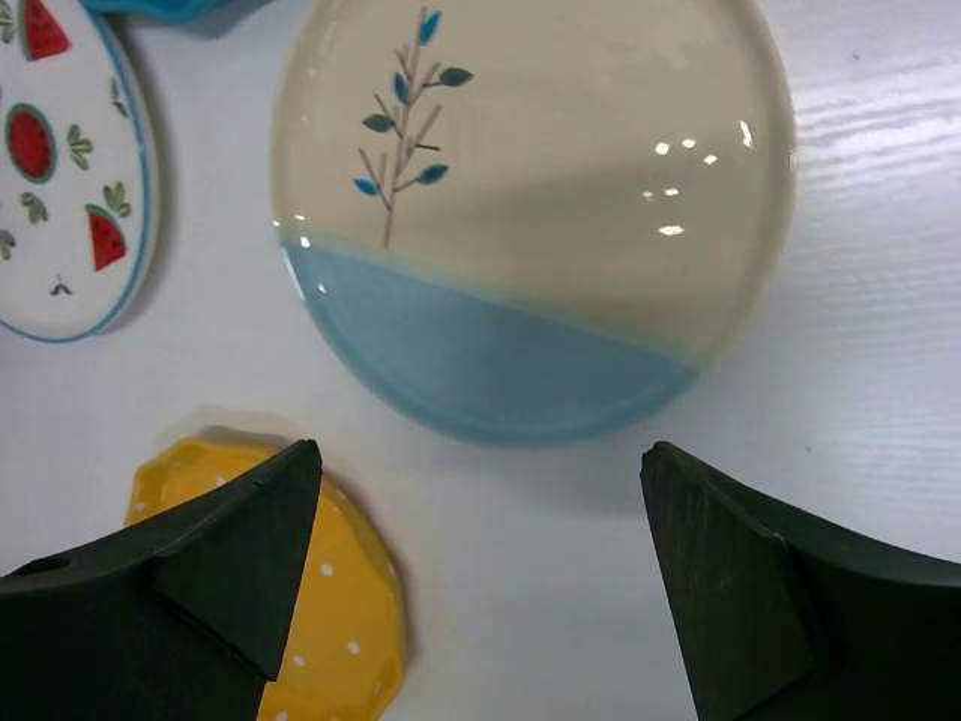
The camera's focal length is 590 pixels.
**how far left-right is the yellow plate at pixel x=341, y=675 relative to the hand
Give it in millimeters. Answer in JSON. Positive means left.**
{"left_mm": 85}

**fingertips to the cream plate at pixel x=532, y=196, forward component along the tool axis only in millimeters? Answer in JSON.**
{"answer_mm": 116}

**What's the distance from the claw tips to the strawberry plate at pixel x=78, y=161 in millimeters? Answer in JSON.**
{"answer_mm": 298}

